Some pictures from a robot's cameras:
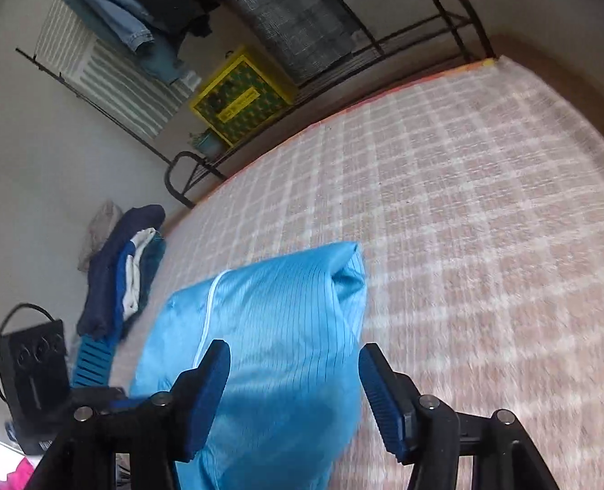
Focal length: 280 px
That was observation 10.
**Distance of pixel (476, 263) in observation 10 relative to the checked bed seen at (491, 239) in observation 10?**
1.0 inches

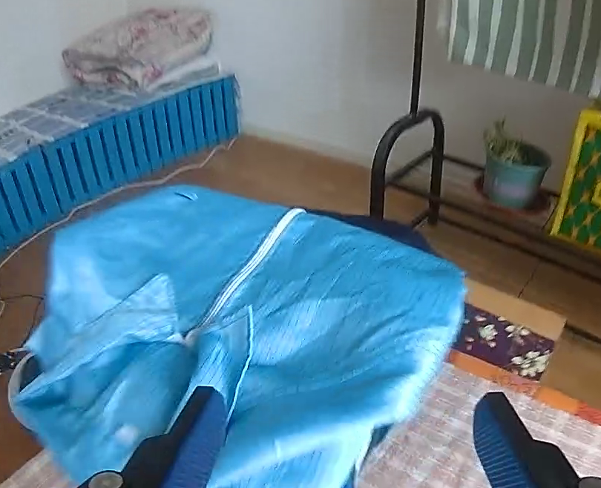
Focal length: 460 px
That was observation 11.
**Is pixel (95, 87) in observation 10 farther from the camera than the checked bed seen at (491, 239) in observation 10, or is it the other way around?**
pixel (95, 87) in observation 10

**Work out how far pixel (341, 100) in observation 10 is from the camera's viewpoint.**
47.0 inches

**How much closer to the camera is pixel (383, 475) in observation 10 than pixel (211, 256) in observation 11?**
11.0 inches

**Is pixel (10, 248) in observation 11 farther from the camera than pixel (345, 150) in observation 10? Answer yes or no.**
yes

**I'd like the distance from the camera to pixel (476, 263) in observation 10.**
7.3 inches

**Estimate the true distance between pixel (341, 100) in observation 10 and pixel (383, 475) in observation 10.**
53.8 inches

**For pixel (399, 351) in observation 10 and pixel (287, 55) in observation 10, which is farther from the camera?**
pixel (287, 55) in observation 10

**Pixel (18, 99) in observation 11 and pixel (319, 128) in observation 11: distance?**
61.9 inches

